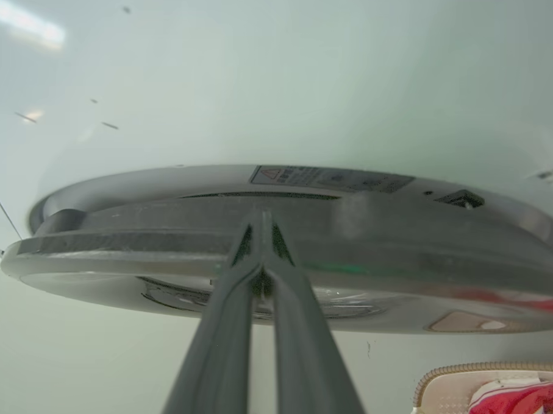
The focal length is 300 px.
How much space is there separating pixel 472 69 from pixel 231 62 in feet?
0.23

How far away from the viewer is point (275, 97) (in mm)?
98

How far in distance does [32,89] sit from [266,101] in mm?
82

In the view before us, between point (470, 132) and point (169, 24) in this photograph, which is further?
point (470, 132)

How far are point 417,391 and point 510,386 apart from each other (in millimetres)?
136

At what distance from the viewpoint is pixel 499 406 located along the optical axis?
18.65 inches

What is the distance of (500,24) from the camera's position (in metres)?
0.08

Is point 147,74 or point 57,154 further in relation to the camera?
point 57,154

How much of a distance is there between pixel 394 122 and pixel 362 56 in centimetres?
3.1

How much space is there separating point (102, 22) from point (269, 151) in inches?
2.67

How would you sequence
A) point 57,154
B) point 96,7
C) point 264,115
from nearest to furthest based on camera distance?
point 96,7 < point 264,115 < point 57,154

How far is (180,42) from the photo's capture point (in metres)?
0.08

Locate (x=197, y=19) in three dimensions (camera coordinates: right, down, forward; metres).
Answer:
(-0.020, -0.049, 0.076)

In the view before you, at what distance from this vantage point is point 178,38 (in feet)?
0.26

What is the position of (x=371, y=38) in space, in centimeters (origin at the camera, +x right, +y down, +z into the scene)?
(2.5, -4.4, 8.0)

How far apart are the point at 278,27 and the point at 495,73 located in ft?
0.21

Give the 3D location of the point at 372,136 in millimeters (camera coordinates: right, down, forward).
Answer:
(35, -26, 113)

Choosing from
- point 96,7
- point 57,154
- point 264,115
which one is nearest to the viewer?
point 96,7

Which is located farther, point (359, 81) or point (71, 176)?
point (71, 176)

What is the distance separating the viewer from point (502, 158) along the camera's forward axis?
0.12 metres

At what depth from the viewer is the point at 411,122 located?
107mm

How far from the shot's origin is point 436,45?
0.267 feet

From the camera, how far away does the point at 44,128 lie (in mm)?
115
